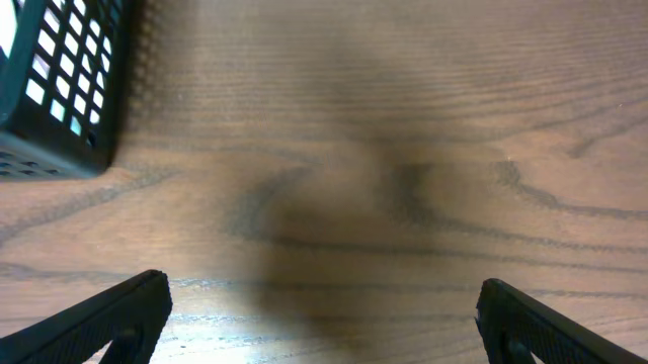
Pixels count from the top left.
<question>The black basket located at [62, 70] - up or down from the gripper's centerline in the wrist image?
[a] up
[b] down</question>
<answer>[a] up</answer>
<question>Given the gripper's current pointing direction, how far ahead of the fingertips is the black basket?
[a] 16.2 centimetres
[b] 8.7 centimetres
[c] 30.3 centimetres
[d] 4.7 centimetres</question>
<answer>[b] 8.7 centimetres</answer>
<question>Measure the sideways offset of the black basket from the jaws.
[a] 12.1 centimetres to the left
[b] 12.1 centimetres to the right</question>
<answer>[a] 12.1 centimetres to the left</answer>
